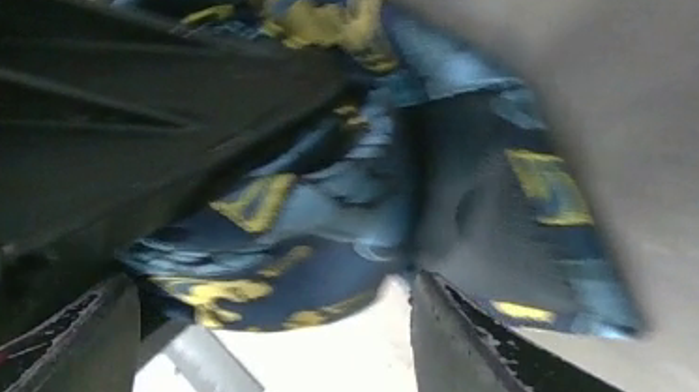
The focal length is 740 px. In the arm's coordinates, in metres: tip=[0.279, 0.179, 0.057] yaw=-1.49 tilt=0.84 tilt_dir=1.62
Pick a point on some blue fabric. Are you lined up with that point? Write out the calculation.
Blue fabric: pixel (297, 248)
Spot straight below the gripper: (287, 279)
Gap right in the image ~ 0.000 m
Gap up in the image ~ 0.009 m
Image right, in the arm's axes = (cos(yaw), sin(yaw)) = (cos(-1.49), sin(-1.49)) = (0.081, -0.997)
Image up, in the arm's axes = (-sin(yaw), cos(yaw)) = (0.997, 0.081)
Move = gap right * image right + gap up * image up = 0.000 * (0.081, -0.997) + 0.009 * (0.997, 0.081) = (0.009, 0.001) m
Target = tip + move = (0.279, 0.179) + (0.009, 0.001) = (0.288, 0.180) m
Length of the move = sqrt(0.009**2 + 0.001**2) = 0.009 m
Lined up (within 0.02 m)? 0.009 < 0.02, so yes
